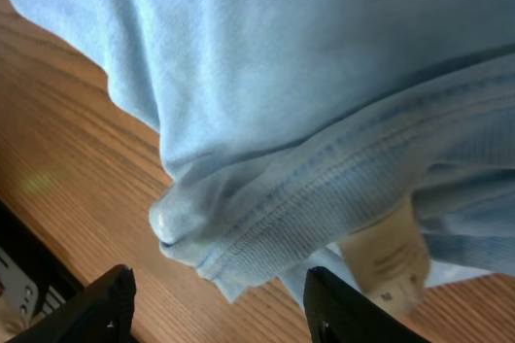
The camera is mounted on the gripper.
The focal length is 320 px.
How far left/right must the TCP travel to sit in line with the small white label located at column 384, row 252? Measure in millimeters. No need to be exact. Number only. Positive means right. 46
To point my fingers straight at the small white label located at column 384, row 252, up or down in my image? up
